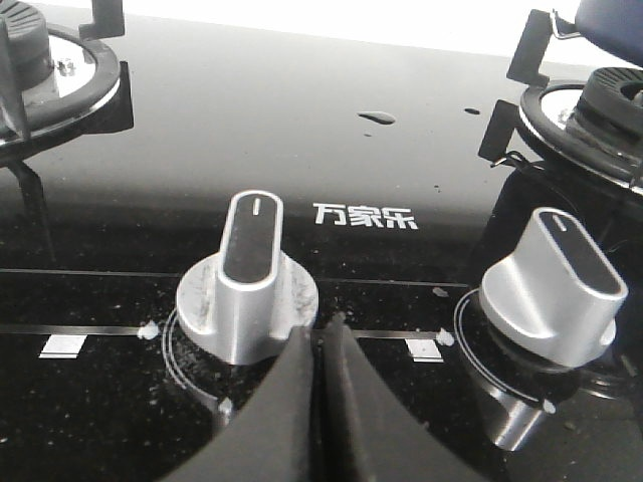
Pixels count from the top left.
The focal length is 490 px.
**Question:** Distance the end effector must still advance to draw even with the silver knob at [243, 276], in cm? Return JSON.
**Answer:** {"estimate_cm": 1.5}

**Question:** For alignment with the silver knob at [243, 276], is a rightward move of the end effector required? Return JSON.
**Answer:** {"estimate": false}

